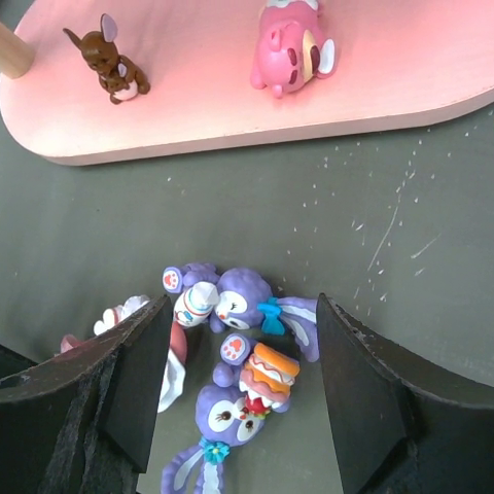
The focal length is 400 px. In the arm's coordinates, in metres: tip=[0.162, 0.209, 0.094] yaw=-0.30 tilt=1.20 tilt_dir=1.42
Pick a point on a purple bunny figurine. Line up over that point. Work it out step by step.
Purple bunny figurine: at (225, 422)
Going straight down, the gripper lands at: (290, 325)
Error right in the image: about -0.030 m
Error up in the image: about -0.047 m
Image right, in the arm's axes = (cos(yaw), sin(yaw)) = (cos(-0.30), sin(-0.30)) = (0.955, -0.296)
Image up, in the arm's axes = (-sin(yaw), cos(yaw)) = (0.296, 0.955)
Move = error right * image right + error up * image up = -0.030 * (0.955, -0.296) + (-0.047) * (0.296, 0.955) = (-0.043, -0.036) m
New position = tip + move = (0.162, 0.209) + (-0.043, -0.036) = (0.119, 0.173) m
Distance to move = sqrt((-0.043)^2 + (-0.036)^2) = 0.056 m
Lined up before moving (within 0.02 m)? 0.056 >= 0.02, so no
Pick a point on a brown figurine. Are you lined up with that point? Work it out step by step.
Brown figurine: at (122, 77)
Going straight down, the gripper lands at: (290, 325)
Error right in the image: about -0.095 m
Error up in the image: about 0.152 m
Image right, in the arm's axes = (cos(yaw), sin(yaw)) = (cos(-0.30), sin(-0.30)) = (0.955, -0.296)
Image up, in the arm's axes = (-sin(yaw), cos(yaw)) = (0.296, 0.955)
Move = error right * image right + error up * image up = -0.095 * (0.955, -0.296) + 0.152 * (0.296, 0.955) = (-0.046, 0.173) m
New position = tip + move = (0.162, 0.209) + (-0.046, 0.173) = (0.116, 0.382) m
Distance to move = sqrt((-0.046)^2 + 0.173^2) = 0.179 m
Lined up (within 0.02 m)? 0.179 >= 0.02, so no
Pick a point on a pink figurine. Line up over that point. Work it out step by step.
Pink figurine: at (293, 50)
Going straight down, the gripper lands at: (290, 325)
Error right in the image: about 0.017 m
Error up in the image: about 0.127 m
Image right, in the arm's axes = (cos(yaw), sin(yaw)) = (cos(-0.30), sin(-0.30)) = (0.955, -0.296)
Image up, in the arm's axes = (-sin(yaw), cos(yaw)) = (0.296, 0.955)
Move = error right * image right + error up * image up = 0.017 * (0.955, -0.296) + 0.127 * (0.296, 0.955) = (0.054, 0.116) m
New position = tip + move = (0.162, 0.209) + (0.054, 0.116) = (0.216, 0.325) m
Distance to move = sqrt(0.054^2 + 0.116^2) = 0.128 m
Lined up before moving (within 0.02 m)? 0.128 >= 0.02, so no
